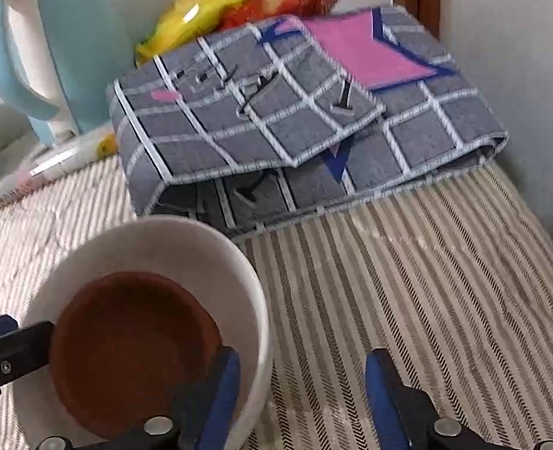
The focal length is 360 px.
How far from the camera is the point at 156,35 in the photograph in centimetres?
34.2

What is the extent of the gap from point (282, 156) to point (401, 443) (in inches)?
7.38

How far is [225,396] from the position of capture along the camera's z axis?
0.299 ft

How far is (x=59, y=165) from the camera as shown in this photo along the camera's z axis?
12.12 inches

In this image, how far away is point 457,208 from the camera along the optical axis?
0.212 m

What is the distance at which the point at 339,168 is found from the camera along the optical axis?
0.236 meters

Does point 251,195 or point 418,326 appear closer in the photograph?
point 418,326

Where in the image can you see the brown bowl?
(130, 352)

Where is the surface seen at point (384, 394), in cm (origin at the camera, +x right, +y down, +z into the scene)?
(2.9, 4.5, 8.7)

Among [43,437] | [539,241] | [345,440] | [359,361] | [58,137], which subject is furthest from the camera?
[58,137]

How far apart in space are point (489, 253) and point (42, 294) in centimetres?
24.5

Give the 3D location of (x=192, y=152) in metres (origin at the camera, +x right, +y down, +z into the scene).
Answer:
(-0.049, -0.043, 0.205)

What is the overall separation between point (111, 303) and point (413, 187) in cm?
19.4

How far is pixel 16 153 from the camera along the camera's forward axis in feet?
1.353

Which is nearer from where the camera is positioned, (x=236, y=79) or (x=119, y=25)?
(x=236, y=79)

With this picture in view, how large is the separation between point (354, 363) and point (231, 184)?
0.439 feet

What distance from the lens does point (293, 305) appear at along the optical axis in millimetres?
189

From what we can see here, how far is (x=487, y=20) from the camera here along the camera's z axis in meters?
0.321
